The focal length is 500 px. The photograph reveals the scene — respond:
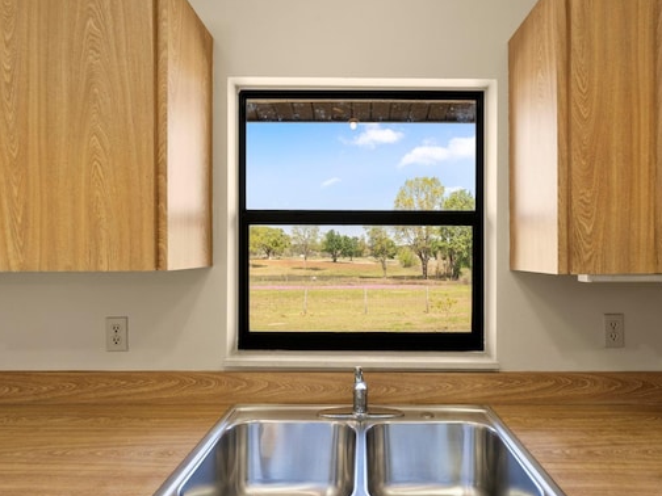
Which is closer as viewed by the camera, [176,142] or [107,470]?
[107,470]

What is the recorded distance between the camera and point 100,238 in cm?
136

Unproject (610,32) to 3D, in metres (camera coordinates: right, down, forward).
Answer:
(0.73, -0.56, 1.28)

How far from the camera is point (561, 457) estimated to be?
3.98 feet

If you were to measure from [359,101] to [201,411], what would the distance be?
1.22 m

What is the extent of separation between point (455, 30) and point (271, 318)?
3.97 feet

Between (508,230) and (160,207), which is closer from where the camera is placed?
(160,207)

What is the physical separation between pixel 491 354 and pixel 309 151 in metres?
1.00

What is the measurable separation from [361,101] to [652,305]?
1.25 m

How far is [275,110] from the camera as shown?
1930mm

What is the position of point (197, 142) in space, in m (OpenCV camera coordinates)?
(-0.42, -0.33, 1.62)

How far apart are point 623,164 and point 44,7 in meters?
1.57

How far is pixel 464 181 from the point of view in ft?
6.10

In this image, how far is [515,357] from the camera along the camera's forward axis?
1.68 meters

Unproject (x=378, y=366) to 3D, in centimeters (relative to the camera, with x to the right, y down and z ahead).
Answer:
(16, 40, 169)

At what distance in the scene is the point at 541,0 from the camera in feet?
4.59

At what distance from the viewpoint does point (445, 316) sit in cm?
187

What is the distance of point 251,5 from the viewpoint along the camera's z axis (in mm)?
1743

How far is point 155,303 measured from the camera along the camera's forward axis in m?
1.75

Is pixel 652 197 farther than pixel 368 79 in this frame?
No

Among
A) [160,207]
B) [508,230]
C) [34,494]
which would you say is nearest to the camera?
[34,494]

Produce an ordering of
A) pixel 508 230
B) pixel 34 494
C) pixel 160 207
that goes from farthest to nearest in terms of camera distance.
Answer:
pixel 508 230 > pixel 160 207 > pixel 34 494

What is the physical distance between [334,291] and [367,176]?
46 cm
